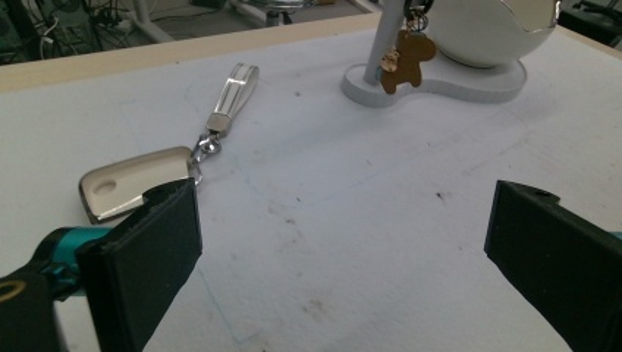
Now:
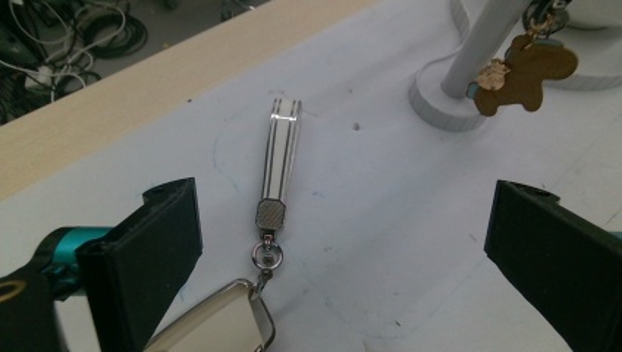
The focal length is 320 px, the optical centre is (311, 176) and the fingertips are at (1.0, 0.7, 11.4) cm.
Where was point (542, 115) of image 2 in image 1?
[435, 108]
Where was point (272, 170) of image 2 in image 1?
[225, 99]
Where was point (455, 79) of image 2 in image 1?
[370, 69]
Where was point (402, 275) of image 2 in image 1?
[310, 174]
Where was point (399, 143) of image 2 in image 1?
[327, 106]
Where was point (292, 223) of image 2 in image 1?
[233, 135]
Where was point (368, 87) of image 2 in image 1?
[312, 76]
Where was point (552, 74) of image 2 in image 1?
[423, 57]
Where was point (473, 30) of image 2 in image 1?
[376, 30]
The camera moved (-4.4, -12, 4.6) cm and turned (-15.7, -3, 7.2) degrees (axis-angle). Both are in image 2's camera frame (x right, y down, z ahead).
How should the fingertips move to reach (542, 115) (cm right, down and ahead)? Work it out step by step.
In image 1: (435, 108)
Lens distortion: small
Corrected for the turn = (435, 108) rotated by (15.7, 3, -7.2) degrees = (453, -14)
Shift in y = -14 - 115 = -129 px
Pixels from centre = -14 - 176 = -190 px
Depth = (focal length * move down - pixels from centre * move ahead) / shift = (320 * (-12) - (-190) * 4.6) / (-129) = (-3840 - (-874)) / (-129) = -2966 / (-129) = 23.0 cm
Right of the camera ~ 16.8 cm
Down from the camera ~ -4.4 cm
From the fingertips = (right, down, depth) - fingertips = (16.8, -4.4, 23.0) - (1.0, 0.7, 11.4) = (15.8, -5.1, 11.6) cm
Is that point where the fingertips would close? no
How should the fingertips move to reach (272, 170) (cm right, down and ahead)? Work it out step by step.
In image 1: (225, 99)
Lens distortion: small
Corrected for the turn = (225, 99) rotated by (15.7, 3, -7.2) degrees = (219, 11)
Shift in y = 11 - 170 = -159 px
Pixels from centre = 11 - 176 = -165 px
Depth = (focal length * move down - pixels from centre * move ahead) / shift = (320 * (-12) - (-165) * 4.6) / (-159) = (-3840 - (-759)) / (-159) = -3081 / (-159) = 19.4 cm
Right of the camera = (x - centre x) * depth / focal length = (272 - 311) * 19.4 / 320 = -2.4 cm
Down from the camera = (y - centre y) * depth / focal length = (170 - 176) * 19.4 / 320 = -0.4 cm
From the fingertips = (right, down, depth) - fingertips = (-2.4, -0.4, 19.4) - (1.0, 0.7, 11.4) = (-3.4, -1.1, 8.0) cm
Is that point where the fingertips would close? no
